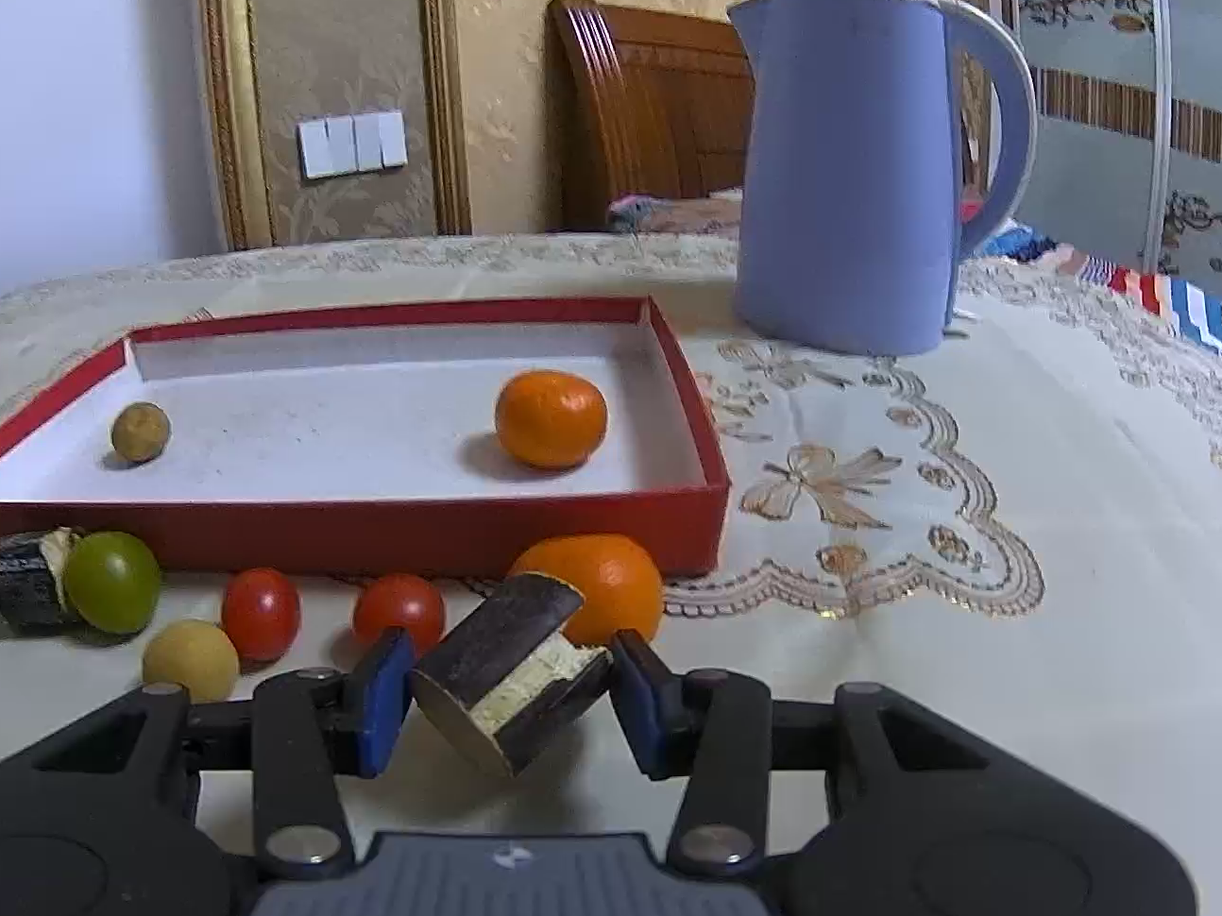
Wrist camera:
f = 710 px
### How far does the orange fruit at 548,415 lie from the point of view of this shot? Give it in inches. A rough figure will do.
11 inches.

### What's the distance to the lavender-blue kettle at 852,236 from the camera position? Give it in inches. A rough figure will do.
14 inches.

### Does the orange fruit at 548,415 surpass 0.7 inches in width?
Yes.

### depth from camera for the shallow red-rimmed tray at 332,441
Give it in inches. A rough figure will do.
12 inches.

